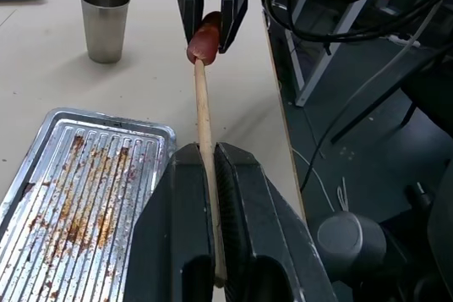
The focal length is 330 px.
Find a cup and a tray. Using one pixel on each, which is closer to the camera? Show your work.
Cup: at (103, 24), depth ~ 40.9 cm
Tray: at (7, 266), depth ~ 24.7 cm
Compare the depths: 24.7 < 40.9
Closer: tray
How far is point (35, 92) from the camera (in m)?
0.40
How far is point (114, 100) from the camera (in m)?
0.41
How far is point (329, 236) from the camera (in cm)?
44.3
